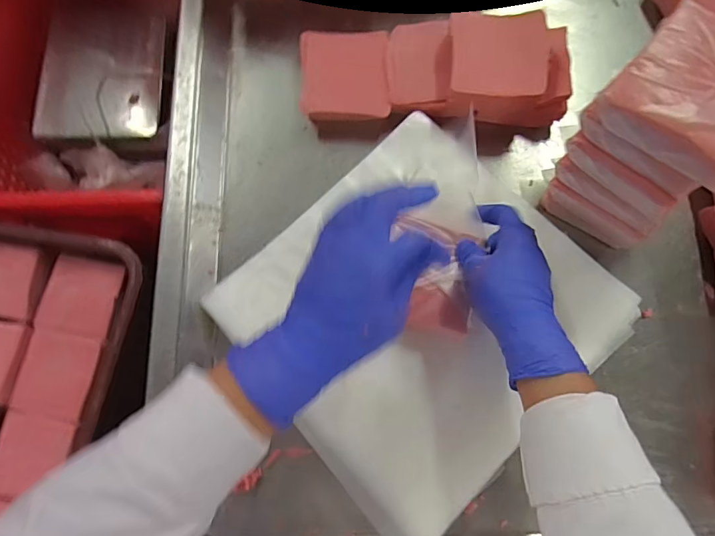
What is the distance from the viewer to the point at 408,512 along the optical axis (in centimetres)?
36.6

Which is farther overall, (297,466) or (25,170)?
(25,170)

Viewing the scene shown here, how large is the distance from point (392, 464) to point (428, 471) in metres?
0.030

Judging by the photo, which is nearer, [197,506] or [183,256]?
[197,506]

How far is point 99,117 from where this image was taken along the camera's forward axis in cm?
70.8

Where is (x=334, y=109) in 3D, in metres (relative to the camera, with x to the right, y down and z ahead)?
(-0.022, -0.161, 0.459)

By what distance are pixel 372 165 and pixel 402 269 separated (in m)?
0.193

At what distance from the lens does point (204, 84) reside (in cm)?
47.9

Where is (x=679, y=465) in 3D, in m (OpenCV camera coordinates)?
(0.278, 0.171, 0.378)

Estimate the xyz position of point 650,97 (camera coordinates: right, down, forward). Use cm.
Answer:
(18.5, -10.8, 27.7)

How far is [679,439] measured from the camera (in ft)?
1.261

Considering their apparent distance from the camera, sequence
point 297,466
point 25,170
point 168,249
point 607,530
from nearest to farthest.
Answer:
1. point 607,530
2. point 297,466
3. point 168,249
4. point 25,170

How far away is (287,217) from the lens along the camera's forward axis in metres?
0.469

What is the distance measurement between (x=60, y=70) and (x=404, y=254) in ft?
2.416

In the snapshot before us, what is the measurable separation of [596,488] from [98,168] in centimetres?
75.0

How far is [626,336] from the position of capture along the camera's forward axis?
1.281ft

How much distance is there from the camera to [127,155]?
73.5 cm

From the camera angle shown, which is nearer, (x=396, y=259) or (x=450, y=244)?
(x=396, y=259)

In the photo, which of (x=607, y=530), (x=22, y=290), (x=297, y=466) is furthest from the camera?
(x=22, y=290)

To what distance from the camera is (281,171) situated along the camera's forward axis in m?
0.476

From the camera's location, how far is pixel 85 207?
0.635 metres

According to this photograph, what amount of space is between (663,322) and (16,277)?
709mm

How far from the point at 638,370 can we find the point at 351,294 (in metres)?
0.301
